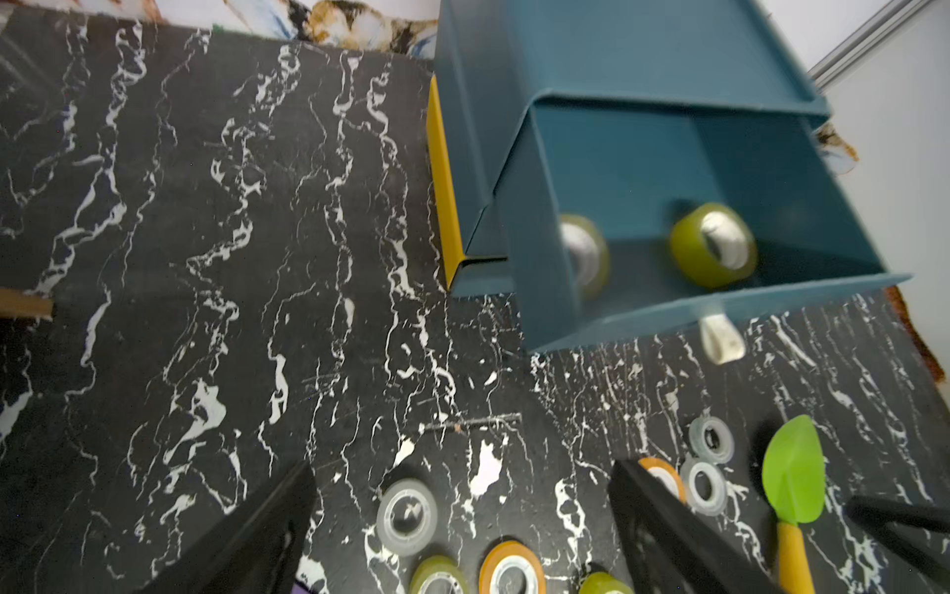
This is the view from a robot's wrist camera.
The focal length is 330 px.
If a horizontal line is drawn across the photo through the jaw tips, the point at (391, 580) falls below it.
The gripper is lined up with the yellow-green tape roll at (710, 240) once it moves 167 millimetres right and 15 millimetres up.
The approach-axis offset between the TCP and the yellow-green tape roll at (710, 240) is 152 millimetres.
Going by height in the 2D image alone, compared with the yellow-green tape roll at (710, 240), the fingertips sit lower.
